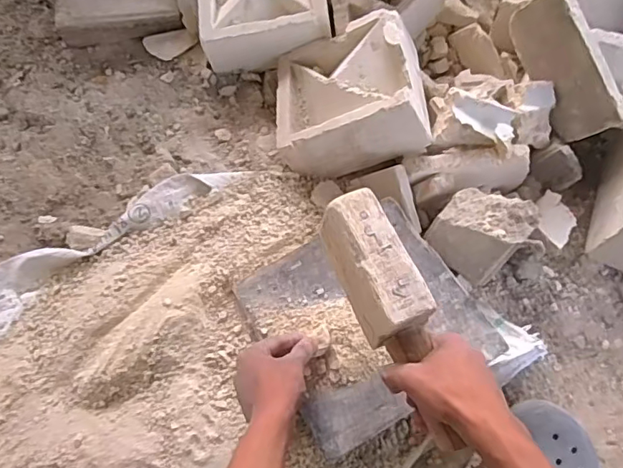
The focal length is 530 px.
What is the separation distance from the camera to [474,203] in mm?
709

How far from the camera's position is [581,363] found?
70.6cm

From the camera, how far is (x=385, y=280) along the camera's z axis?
0.487 metres

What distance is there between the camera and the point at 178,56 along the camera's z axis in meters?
0.877

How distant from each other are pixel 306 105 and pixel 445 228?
0.913ft

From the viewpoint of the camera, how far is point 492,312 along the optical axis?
0.714 metres

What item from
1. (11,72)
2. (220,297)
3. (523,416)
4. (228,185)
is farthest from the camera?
(11,72)

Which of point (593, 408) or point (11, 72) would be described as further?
point (11, 72)

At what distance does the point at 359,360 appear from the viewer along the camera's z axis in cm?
62.7

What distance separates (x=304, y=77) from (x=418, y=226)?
0.285 metres

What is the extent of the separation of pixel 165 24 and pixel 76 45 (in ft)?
0.541

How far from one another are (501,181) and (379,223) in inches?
12.91

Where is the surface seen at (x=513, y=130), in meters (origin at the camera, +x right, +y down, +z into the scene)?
(0.273, -0.139, 0.725)

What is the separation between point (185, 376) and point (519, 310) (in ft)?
1.466

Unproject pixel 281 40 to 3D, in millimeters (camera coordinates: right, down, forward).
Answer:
(-45, -293, 807)

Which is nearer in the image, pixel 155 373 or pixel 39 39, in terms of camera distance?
pixel 155 373

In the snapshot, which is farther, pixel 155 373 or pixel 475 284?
pixel 475 284

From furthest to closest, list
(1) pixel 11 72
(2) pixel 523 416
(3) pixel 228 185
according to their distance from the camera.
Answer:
1. (1) pixel 11 72
2. (3) pixel 228 185
3. (2) pixel 523 416

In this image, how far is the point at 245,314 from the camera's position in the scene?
0.667 m

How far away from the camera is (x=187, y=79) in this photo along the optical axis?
0.873m

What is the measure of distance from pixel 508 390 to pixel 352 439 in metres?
0.226

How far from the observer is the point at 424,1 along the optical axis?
2.718ft

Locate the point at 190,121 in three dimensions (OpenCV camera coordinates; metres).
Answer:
(-0.192, -0.179, 0.847)
